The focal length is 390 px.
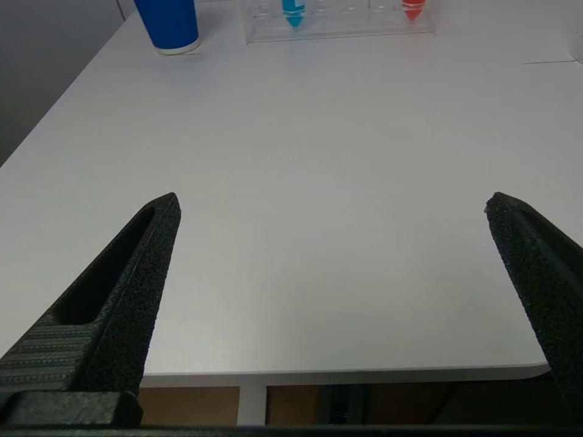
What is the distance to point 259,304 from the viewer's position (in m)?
0.23

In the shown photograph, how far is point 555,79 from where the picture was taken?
0.39 m

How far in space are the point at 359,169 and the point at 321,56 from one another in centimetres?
21.3

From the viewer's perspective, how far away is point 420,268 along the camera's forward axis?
24.3 cm

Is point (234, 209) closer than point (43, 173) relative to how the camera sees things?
Yes

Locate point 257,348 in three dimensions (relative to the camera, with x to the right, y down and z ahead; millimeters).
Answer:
(-19, 72, 216)

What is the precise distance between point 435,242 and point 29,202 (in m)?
0.32

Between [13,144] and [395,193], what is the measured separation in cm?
92.3

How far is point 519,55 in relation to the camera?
42.5 centimetres

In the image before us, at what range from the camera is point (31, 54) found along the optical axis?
0.71 metres

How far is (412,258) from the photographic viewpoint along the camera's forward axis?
24.8 centimetres

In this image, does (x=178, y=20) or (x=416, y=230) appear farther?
(x=178, y=20)

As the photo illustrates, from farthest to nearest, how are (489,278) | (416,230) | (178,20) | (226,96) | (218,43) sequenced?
(218,43) → (178,20) → (226,96) → (416,230) → (489,278)

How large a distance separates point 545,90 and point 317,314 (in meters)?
0.33

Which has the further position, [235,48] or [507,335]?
[235,48]

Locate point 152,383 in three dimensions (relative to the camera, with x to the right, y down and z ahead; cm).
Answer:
(-7.6, 9.0, 21.5)

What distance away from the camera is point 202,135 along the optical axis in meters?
0.37

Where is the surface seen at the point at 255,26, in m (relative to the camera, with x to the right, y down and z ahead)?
(-0.046, -0.252, 0.511)

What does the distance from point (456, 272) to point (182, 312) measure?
16.9 centimetres

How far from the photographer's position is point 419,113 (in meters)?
0.36

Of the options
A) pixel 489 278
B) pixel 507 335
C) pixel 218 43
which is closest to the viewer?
pixel 507 335

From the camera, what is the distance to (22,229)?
0.30 metres

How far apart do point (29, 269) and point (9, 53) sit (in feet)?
2.12
